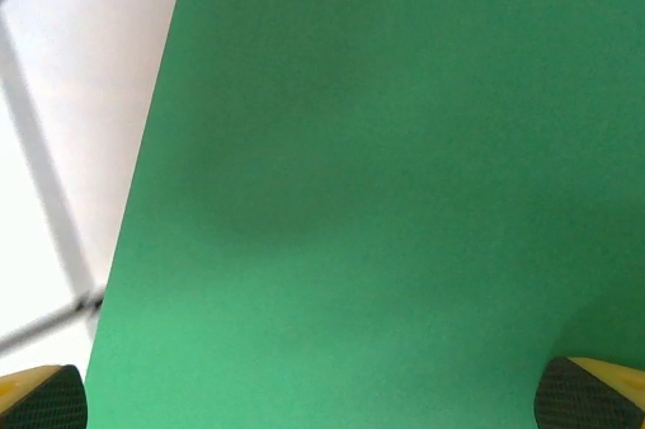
- Would you say the end effector should go up or down, in its camera view, to point directly at the green paper @ (423, 173)?
- up
- how much left or right till im lined up with the green paper @ (423, 173)
Give it in centimeters. Round it.
- 2 cm right
